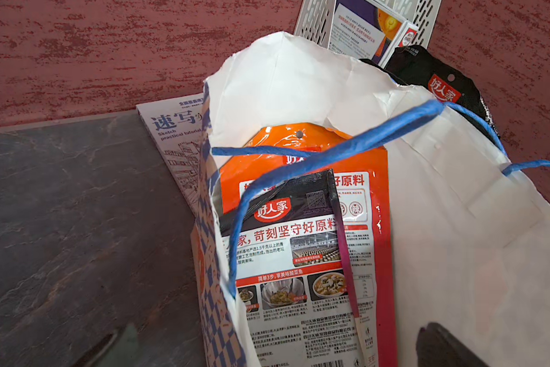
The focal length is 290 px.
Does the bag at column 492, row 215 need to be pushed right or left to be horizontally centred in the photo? left
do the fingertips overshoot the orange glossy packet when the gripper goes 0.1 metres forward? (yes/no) no
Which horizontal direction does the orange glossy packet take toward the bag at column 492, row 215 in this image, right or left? right
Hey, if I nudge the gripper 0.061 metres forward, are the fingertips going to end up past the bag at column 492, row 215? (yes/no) no
